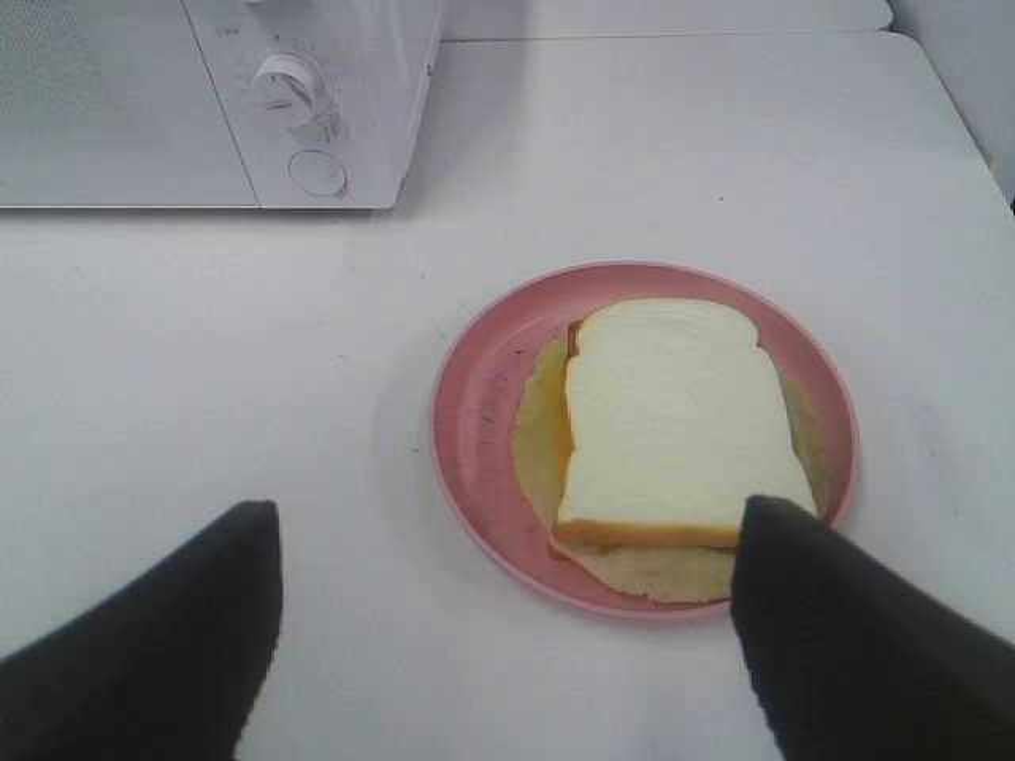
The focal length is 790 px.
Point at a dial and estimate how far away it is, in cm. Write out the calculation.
Location: (291, 91)
Edge pixels: (273, 116), (312, 64)
Span in pixels = √((312 − 273)² + (116 − 64)²) = 65 px
True span ≈ 3.7 cm
Distance = focal length × true span ÷ span in pixels = 790 × 3.7 ÷ 65 = 45.0 cm
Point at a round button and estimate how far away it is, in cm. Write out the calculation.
Location: (314, 170)
Edge pixels: (291, 173), (344, 173)
Span in pixels = 344 − 291 = 53 px
True span ≈ 3.5 cm
Distance = focal length × true span ÷ span in pixels = 790 × 3.5 ÷ 53 = 52.2 cm
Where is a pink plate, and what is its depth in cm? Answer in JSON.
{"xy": [492, 360], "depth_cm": 44.2}
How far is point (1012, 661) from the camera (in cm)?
7.7
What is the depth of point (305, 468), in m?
0.417
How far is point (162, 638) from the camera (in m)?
0.081
